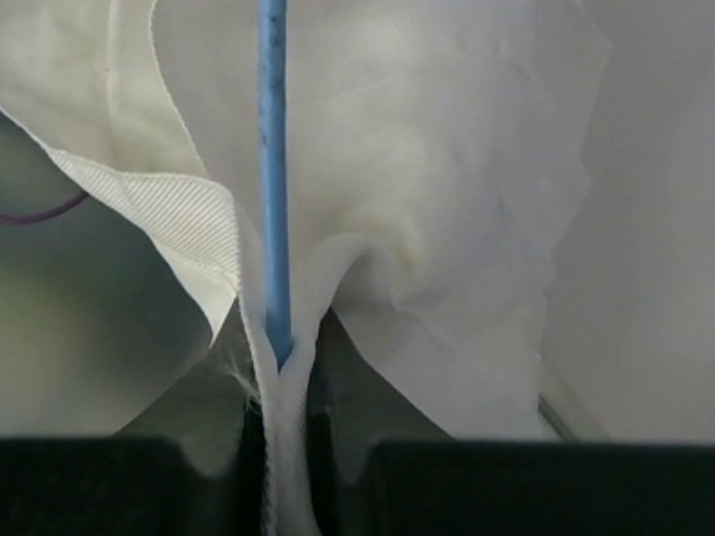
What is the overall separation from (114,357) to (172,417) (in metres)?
0.553

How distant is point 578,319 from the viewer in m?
0.412

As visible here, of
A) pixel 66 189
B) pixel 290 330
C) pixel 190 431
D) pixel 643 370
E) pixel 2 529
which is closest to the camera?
pixel 2 529

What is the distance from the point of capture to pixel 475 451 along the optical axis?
1.39 inches

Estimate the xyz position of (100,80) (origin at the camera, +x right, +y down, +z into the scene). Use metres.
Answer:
(-0.071, -0.051, 0.186)

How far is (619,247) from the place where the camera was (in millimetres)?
406

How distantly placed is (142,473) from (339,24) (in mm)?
139

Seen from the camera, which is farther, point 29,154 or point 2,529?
point 29,154

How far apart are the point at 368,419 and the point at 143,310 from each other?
1.769ft

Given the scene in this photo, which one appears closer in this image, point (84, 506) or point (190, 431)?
point (84, 506)

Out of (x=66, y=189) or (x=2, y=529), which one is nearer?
(x=2, y=529)

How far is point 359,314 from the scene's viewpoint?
0.137m

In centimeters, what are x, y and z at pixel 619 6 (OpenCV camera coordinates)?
(15.6, -15.6, 42.2)

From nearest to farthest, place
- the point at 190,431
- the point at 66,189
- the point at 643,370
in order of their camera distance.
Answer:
the point at 190,431 → the point at 643,370 → the point at 66,189

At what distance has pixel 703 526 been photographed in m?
0.034

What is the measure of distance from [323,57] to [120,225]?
1.655 feet

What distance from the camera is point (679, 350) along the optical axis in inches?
15.14

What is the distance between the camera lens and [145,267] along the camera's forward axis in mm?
599

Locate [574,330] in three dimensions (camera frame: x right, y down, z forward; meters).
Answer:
(0.121, 0.034, 0.413)

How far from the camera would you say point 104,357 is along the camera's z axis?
24.01 inches

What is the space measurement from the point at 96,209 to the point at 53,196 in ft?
0.243

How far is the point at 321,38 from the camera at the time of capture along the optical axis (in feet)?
0.533

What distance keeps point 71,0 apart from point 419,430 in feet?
0.531
